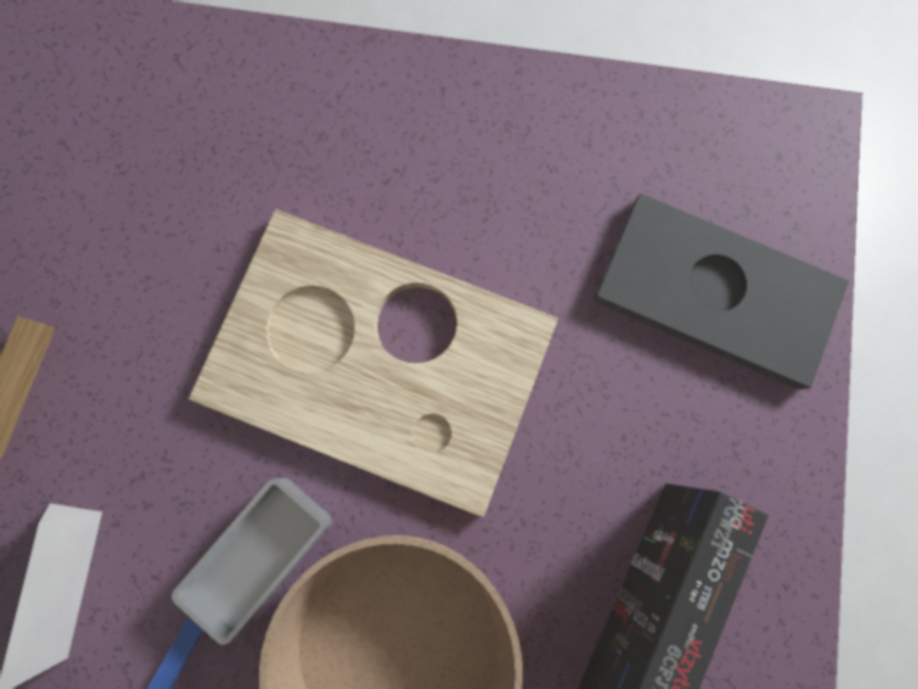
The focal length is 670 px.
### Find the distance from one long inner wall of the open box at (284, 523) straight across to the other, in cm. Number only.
3.6

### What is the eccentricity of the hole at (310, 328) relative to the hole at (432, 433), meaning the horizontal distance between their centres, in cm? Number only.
9.6

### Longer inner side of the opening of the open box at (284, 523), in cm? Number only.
8.0

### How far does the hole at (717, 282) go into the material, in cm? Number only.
0.7

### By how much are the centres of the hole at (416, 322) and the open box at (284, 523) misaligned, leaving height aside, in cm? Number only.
16.4

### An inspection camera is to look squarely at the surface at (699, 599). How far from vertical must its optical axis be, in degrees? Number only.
0

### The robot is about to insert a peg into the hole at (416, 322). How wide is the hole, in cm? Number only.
5.0

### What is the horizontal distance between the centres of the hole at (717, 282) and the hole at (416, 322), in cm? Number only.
18.6

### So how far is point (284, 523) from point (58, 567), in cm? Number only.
11.9

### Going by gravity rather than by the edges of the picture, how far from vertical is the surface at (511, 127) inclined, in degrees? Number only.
90

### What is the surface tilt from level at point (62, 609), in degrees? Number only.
90

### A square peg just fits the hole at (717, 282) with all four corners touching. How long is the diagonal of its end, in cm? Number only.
3.6

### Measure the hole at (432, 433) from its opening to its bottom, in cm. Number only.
0.5

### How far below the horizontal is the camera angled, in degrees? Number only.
81

